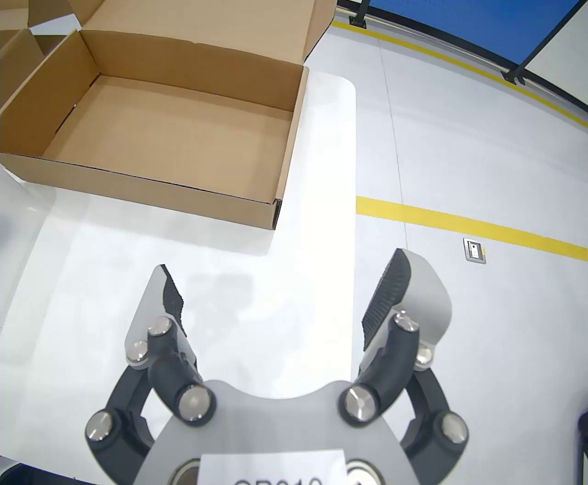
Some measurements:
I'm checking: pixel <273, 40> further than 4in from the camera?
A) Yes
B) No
A
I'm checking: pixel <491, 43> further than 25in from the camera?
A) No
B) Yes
B
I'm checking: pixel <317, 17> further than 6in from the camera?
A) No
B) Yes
B
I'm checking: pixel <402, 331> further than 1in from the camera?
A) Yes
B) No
A
